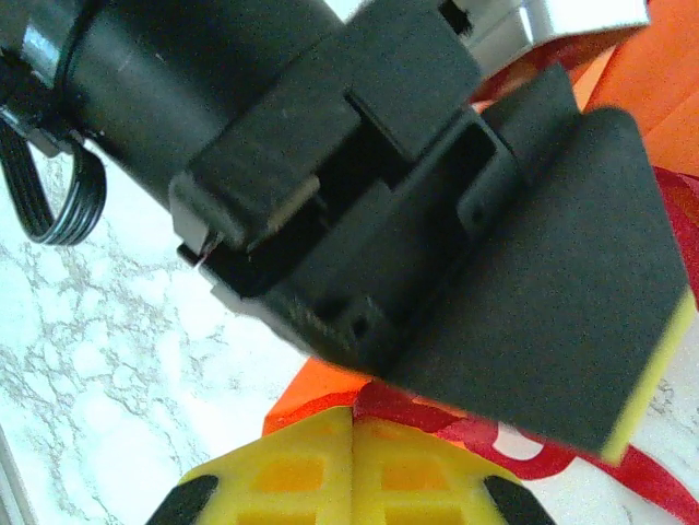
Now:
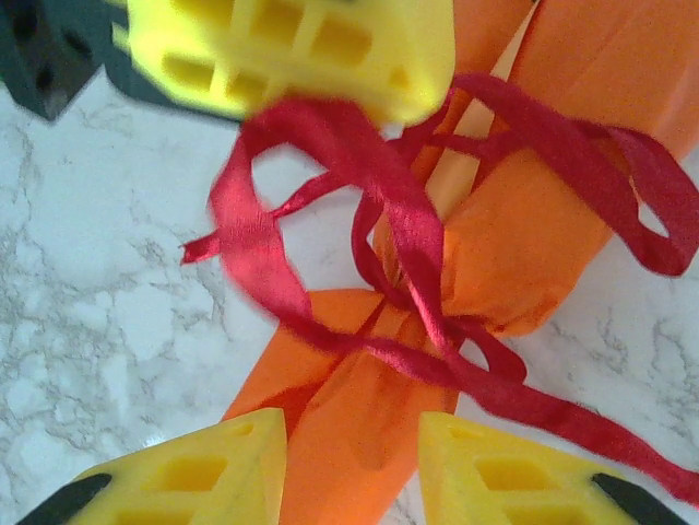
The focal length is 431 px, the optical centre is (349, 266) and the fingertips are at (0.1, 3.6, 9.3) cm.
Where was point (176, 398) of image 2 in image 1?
[222, 380]
